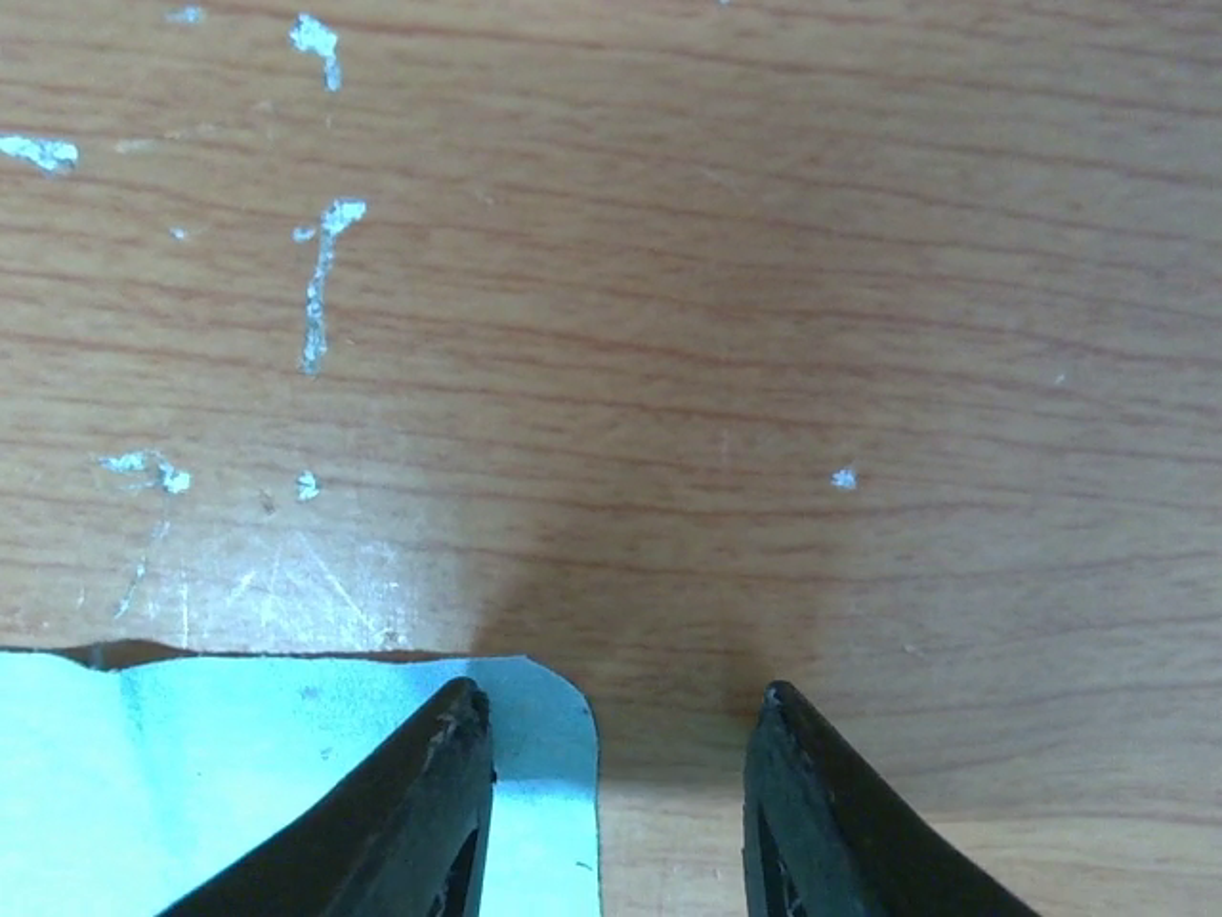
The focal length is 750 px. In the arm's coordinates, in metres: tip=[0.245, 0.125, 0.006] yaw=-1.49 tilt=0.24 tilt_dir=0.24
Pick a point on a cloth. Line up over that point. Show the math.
Cloth: pixel (251, 801)
Going straight down, the gripper lands at: (622, 706)
Error right in the image ≈ -0.051 m
Error up in the image ≈ -0.016 m
Image right, in the arm's axes = (cos(yaw), sin(yaw)) = (cos(-1.49), sin(-1.49)) = (0.081, -0.997)
Image up, in the arm's axes = (-sin(yaw), cos(yaw)) = (0.997, 0.081)
Move = error right × image right + error up × image up = -0.051 × (0.081, -0.997) + (-0.016) × (0.997, 0.081) = (-0.020, 0.050) m
Goal = tip + move = (0.245, 0.125) + (-0.020, 0.050) = (0.225, 0.175) m
Length of the move = √((-0.020)² + 0.050²) = 0.054 m
Lined up to begin with (within 0.02 m)? 0.054 ≥ 0.02, so no
